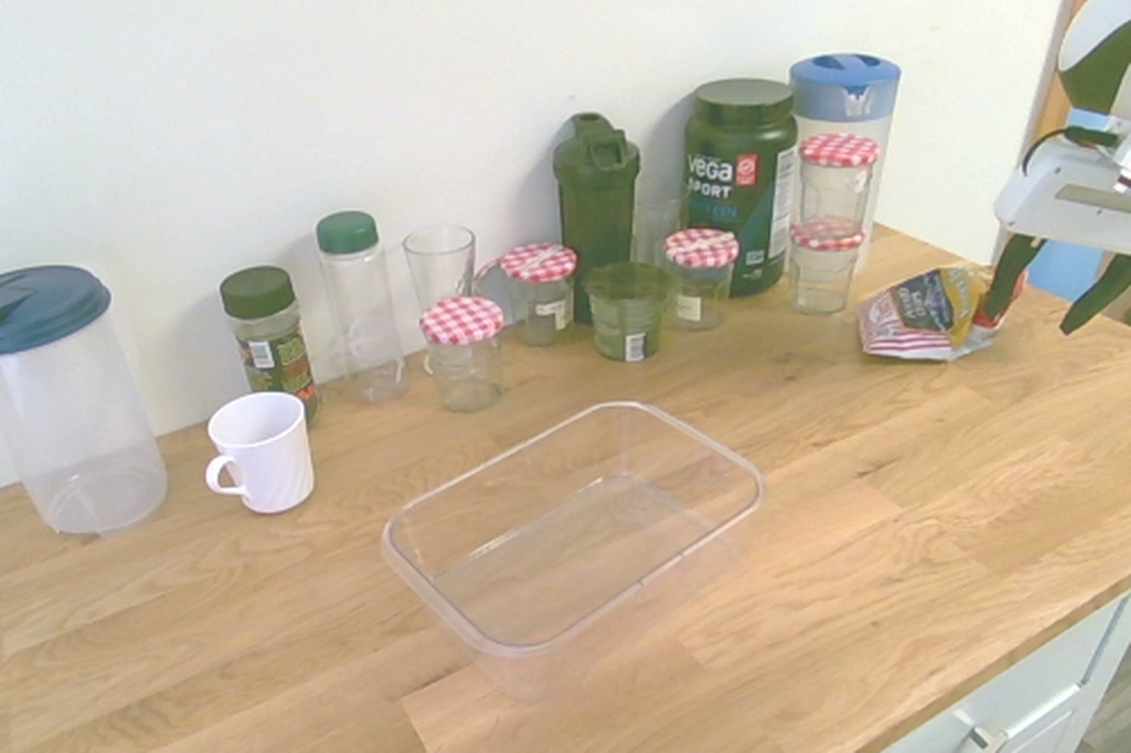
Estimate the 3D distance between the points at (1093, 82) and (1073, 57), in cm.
2.7
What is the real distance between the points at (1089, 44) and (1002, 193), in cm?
17.7
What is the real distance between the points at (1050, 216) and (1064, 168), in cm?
4.5
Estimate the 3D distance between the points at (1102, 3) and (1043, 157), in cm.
15.1
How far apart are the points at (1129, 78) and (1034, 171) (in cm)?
14.3
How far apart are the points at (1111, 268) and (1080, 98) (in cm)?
25.4
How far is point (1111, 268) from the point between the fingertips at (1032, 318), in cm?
7.8
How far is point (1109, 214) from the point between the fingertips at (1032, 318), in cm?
12.7
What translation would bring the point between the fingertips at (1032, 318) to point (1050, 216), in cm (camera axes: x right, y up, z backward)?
-3.9, 7.6, 9.7
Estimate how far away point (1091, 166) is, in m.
0.751
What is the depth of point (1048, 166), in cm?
75.3
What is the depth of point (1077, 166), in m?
0.751
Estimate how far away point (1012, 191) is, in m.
0.782
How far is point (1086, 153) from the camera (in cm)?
75.5
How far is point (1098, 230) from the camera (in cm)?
79.2
